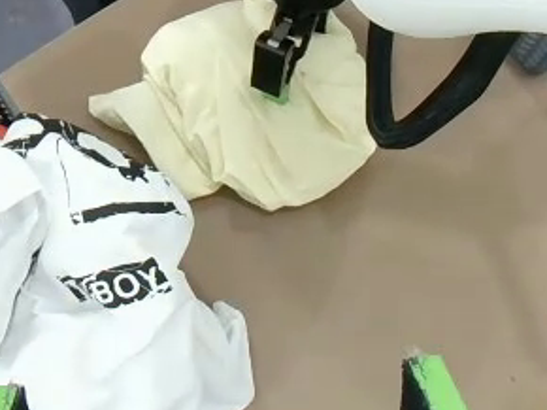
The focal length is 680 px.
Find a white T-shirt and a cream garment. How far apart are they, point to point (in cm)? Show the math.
White T-shirt: at (29, 290), depth ≈ 46.5 cm
Cream garment: at (246, 112), depth ≈ 59.9 cm
Offset in the image plane ≈ 21.2 cm
Depth offset = 59.9 - 46.5 = 13.4 cm
Total distance = sqrt(offset in the image plane^2 + depth offset^2) = sqrt(21.2^2 + 13.4^2) = 25.1 cm
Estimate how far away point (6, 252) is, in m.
0.446
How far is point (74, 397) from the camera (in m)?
0.439
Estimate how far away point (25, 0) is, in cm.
176.8
